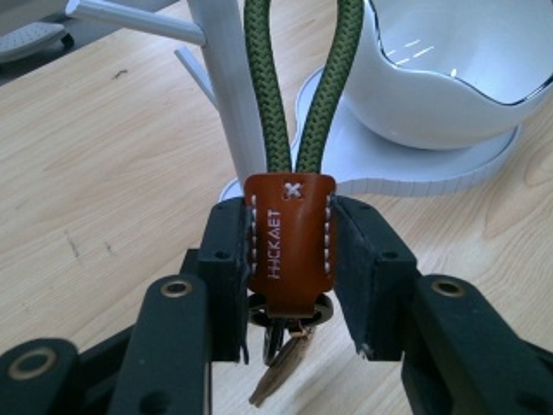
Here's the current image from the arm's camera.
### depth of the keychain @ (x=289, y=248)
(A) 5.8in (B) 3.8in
B

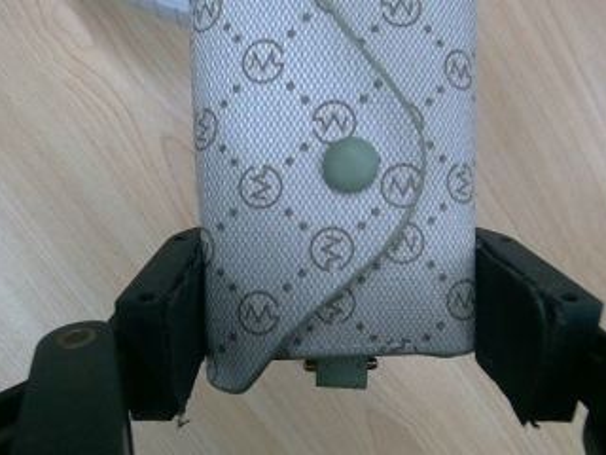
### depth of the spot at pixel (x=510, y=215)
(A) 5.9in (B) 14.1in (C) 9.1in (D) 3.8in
C

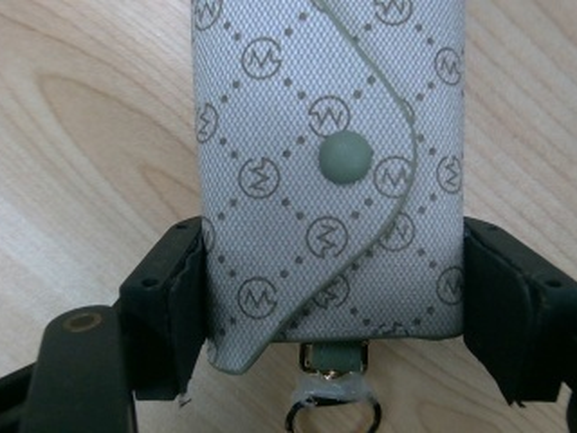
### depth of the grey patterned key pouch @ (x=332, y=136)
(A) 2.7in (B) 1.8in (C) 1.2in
A

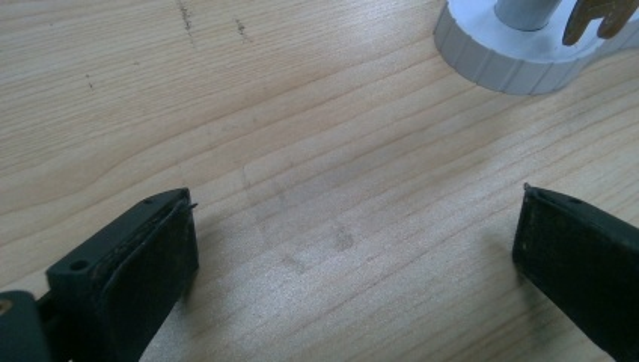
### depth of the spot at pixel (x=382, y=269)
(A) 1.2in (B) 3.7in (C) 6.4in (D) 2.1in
B

